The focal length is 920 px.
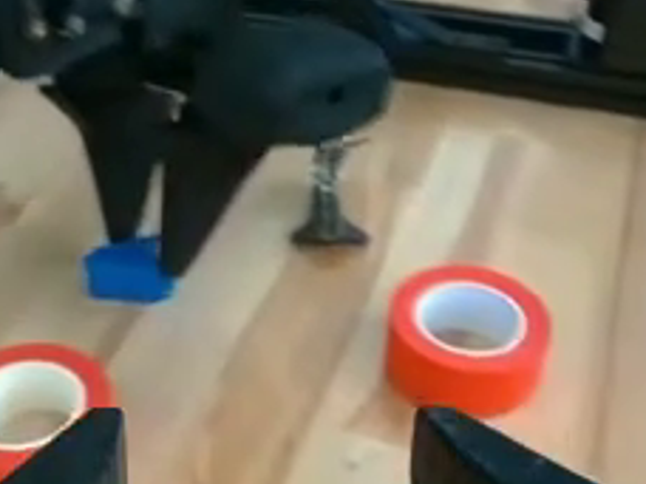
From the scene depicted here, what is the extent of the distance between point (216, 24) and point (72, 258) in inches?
5.61

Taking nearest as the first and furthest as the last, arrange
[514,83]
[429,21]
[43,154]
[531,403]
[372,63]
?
[372,63]
[531,403]
[43,154]
[514,83]
[429,21]

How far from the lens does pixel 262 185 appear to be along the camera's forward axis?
47.5cm

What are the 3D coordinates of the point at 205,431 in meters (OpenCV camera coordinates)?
(-0.044, 0.071, 0.337)

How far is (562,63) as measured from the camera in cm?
55.2

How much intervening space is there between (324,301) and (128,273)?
0.279ft

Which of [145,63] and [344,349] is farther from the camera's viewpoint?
[344,349]

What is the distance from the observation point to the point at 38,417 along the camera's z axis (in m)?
0.33

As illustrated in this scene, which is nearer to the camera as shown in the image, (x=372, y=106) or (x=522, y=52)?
(x=372, y=106)

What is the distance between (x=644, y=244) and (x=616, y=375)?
9.4 centimetres

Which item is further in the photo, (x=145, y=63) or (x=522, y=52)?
(x=522, y=52)

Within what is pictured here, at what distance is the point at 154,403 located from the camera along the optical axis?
346 mm

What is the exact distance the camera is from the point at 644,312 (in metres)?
0.41

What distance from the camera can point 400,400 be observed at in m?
0.36

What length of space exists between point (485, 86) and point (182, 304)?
10.07 inches

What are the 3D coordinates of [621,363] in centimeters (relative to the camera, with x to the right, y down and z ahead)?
(11.6, 4.9, 38.0)

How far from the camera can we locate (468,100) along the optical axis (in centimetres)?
55.7

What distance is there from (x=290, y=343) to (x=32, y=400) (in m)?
0.11

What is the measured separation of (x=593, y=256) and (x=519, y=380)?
4.42 inches

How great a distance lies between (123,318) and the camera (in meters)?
0.39

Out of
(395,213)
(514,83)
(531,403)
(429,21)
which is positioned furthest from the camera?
(429,21)

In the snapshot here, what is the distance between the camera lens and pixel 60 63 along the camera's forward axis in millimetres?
309

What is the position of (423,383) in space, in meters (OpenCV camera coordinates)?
(0.036, 0.053, 0.349)
